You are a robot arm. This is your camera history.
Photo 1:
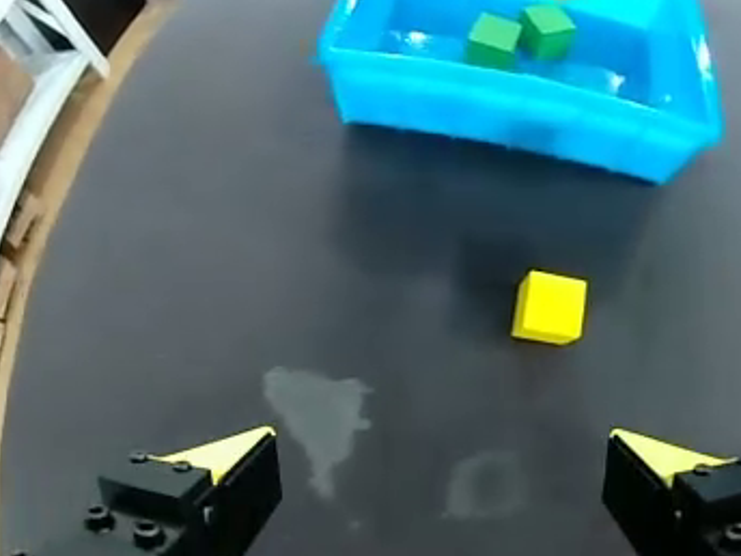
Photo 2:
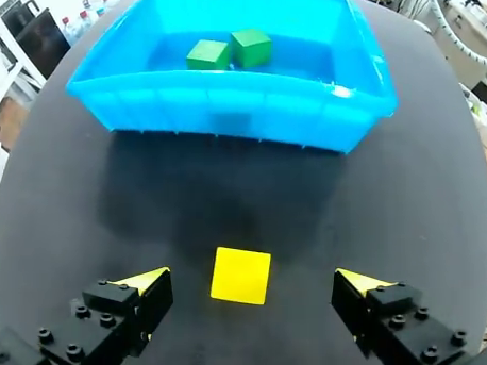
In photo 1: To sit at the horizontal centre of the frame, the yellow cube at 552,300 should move left.
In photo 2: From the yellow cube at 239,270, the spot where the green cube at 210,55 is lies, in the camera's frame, 0.03 meters left, 0.16 meters up and 0.04 meters forward.
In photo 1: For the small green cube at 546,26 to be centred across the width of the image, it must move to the left.
